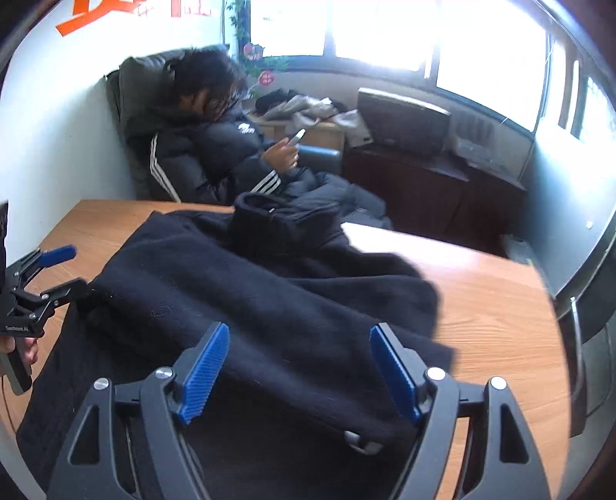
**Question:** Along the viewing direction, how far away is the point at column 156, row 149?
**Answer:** 50.0 cm

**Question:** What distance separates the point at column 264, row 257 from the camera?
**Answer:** 35.1 cm

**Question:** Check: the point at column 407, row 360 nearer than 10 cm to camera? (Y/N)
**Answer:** Y

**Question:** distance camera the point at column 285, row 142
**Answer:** 61.6 cm

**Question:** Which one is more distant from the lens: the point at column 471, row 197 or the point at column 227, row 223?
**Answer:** the point at column 471, row 197

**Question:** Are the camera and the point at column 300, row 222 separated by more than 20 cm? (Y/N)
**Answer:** Y

